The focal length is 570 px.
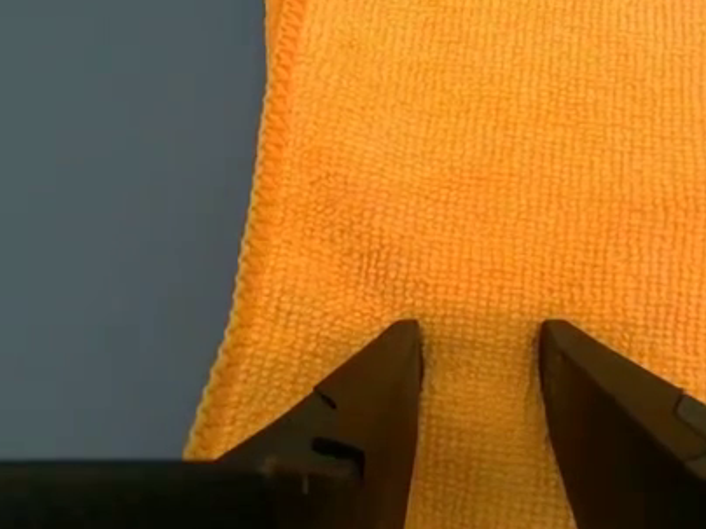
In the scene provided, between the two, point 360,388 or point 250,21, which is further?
point 250,21

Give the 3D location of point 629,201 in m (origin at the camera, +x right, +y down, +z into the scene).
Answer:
(0.054, -0.012, 0.103)

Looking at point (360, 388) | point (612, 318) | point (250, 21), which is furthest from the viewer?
point (250, 21)

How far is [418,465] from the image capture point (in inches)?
4.05

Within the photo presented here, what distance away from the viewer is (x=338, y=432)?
0.06 m

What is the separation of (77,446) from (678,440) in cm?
10.8

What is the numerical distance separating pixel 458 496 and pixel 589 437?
32 mm

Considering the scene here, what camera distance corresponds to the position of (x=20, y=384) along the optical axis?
0.400ft

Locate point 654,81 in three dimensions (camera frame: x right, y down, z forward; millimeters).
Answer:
(63, -38, 109)

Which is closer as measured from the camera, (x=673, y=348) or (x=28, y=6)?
(x=673, y=348)

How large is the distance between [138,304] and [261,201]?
3.3 centimetres

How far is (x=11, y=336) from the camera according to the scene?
0.12 m

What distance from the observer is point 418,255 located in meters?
0.11

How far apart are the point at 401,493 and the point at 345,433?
0.03 m

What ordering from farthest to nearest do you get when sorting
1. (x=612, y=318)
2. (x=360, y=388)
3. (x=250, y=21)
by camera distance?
(x=250, y=21) > (x=612, y=318) > (x=360, y=388)

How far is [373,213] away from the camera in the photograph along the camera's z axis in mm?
111

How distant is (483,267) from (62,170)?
0.09m

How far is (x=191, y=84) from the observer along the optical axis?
0.13 m

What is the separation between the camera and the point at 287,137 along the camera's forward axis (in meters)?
0.12

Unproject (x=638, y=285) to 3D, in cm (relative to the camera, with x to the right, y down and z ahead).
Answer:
(5.3, 0.4, 9.9)

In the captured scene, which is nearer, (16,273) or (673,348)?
(673,348)

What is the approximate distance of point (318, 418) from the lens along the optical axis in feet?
0.22

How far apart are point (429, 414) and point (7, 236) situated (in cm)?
9.7
